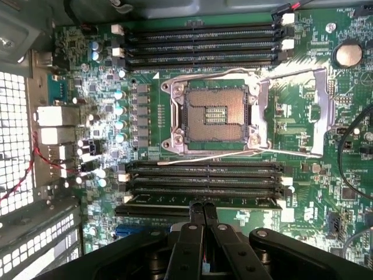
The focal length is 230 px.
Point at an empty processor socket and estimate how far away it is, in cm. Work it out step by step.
Position in the image: (215, 117)
Opposite edges: (185, 114), (246, 114)
Apparent size = 246 - 185 = 61 px
Real size: about 5.7 cm
Depth = focal length * real size / apparent size = 230 * 5.7 / 61 = 21.5 cm
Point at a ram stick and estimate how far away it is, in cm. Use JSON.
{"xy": [176, 200], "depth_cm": 21.2}
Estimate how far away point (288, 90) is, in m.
0.204
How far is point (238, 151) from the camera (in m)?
0.213
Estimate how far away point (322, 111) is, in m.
0.150
